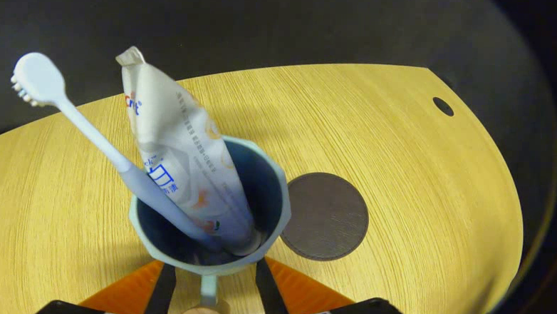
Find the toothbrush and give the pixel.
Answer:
[89,134]

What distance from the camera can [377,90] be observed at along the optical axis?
1.407 ft

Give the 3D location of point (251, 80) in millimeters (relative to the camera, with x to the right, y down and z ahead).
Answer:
(-40, -152, 378)

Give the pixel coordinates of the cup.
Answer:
[268,193]

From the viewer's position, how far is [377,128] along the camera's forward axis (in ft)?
1.186

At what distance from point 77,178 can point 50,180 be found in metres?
0.059

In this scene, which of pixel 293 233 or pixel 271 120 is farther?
pixel 271 120

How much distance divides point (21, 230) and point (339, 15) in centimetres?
60.9

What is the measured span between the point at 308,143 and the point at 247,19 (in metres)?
0.206

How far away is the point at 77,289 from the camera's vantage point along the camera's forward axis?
143 millimetres

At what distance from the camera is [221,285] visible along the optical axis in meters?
0.197

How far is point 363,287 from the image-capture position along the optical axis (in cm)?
21.6

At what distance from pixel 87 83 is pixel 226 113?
22.2 centimetres

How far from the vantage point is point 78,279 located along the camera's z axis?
15.1cm

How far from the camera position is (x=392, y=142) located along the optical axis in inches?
13.77

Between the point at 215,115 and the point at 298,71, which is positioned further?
the point at 298,71

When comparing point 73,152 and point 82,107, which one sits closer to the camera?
point 73,152

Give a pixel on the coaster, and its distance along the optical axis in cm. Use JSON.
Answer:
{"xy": [327, 215], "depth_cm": 26.1}

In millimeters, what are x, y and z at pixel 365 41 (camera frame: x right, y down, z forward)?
(175, -228, 342)

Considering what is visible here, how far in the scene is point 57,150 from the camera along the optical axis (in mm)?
239
